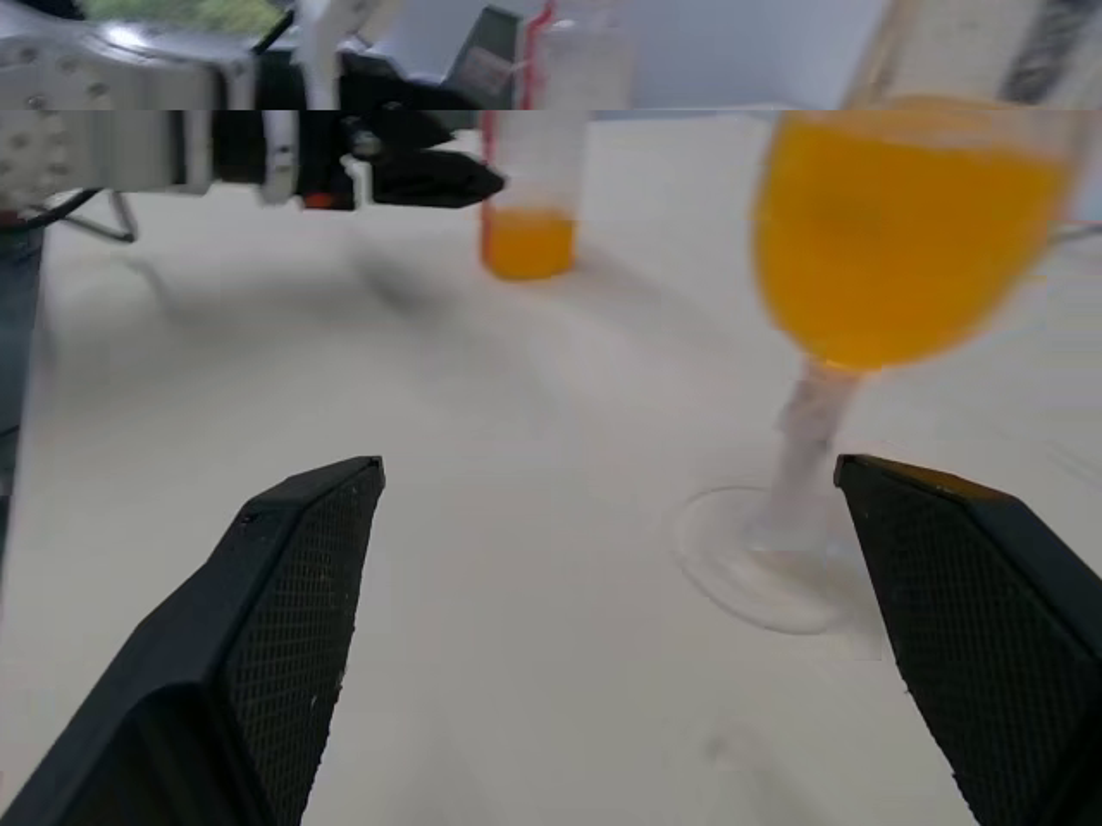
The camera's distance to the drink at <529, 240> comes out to 41.1 centimeters.
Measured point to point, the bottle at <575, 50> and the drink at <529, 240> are 10.6 centimeters apart.
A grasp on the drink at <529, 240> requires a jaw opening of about 5.4 centimeters.
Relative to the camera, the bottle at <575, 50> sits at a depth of 35.3 centimeters.
